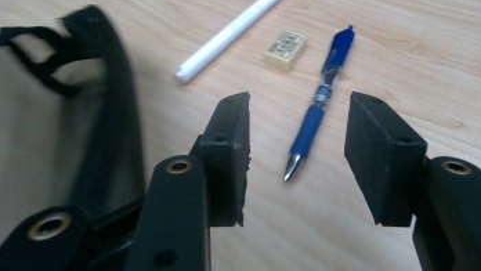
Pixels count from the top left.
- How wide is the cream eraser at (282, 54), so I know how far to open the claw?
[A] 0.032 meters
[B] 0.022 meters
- B
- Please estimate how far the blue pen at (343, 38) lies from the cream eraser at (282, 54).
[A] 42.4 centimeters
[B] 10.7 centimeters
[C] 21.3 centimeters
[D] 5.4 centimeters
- D
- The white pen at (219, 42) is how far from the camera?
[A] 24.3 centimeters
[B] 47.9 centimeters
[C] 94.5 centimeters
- A
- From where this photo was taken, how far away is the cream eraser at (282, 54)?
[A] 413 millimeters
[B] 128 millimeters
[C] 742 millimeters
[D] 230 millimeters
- D
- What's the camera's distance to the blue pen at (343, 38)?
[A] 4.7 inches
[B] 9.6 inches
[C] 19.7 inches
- B
